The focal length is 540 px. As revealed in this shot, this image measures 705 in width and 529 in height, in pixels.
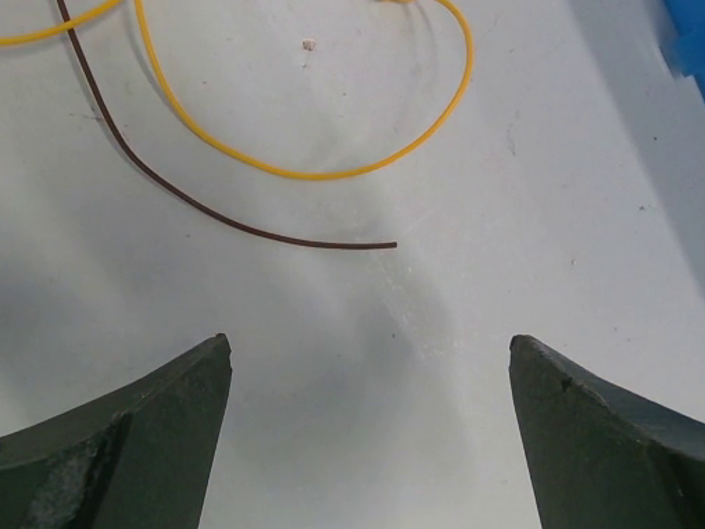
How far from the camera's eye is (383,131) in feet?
0.618

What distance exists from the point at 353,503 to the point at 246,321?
72 millimetres

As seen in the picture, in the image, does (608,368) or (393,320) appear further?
(608,368)

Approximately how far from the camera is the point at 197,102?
0.568 ft

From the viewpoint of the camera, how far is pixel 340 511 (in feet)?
0.591

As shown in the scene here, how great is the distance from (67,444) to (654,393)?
0.216m

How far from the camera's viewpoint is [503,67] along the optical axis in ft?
0.659

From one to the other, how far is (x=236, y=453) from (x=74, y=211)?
3.49 inches

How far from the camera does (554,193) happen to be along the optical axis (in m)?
0.205

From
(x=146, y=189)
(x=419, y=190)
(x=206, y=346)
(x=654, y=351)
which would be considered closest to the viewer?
(x=206, y=346)

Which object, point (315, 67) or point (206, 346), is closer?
point (206, 346)

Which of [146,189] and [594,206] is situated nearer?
[146,189]

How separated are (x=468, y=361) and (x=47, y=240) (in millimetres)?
141

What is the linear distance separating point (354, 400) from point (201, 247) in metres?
0.071

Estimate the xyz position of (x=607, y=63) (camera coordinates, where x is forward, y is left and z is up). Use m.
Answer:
(0.213, -0.101, 0.080)

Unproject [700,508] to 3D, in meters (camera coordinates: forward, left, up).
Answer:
(0.062, -0.042, -0.029)

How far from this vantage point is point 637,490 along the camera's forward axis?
76 mm

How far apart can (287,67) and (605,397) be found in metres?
0.140

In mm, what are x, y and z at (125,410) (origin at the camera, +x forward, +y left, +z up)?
(95, 40, -26)

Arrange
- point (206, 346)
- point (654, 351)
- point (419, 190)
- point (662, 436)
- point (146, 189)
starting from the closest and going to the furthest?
point (662, 436), point (206, 346), point (146, 189), point (419, 190), point (654, 351)

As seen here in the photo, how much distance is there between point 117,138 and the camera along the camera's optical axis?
166 millimetres

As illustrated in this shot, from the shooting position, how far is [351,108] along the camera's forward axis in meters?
0.186

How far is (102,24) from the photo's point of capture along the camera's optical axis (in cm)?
16.7
